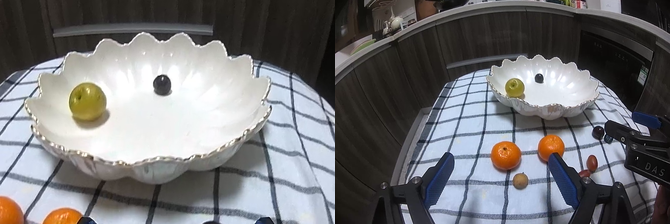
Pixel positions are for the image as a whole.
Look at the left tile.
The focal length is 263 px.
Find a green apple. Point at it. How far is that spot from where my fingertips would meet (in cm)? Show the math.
Where the fingertips would meet: at (177, 221), depth ~ 12.9 cm
Green apple: at (86, 101), depth ~ 30.0 cm
Forward = object depth - fingertip depth = 30.0 - 12.9 = 17.1 cm
Right of the fingertips ~ -10.7 cm
Down from the fingertips ~ -9.3 cm
Total distance = sqrt(forward**2 + right**2 + down**2) = sqrt(17.1**2 + (-10.7)**2 + (-9.3)**2) = 22.2 cm
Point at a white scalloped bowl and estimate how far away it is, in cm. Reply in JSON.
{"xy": [154, 168], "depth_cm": 20.0}
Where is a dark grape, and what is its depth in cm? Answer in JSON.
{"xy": [161, 84], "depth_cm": 36.3}
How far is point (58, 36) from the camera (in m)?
0.849
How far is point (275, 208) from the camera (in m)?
0.237
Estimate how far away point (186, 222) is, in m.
0.232
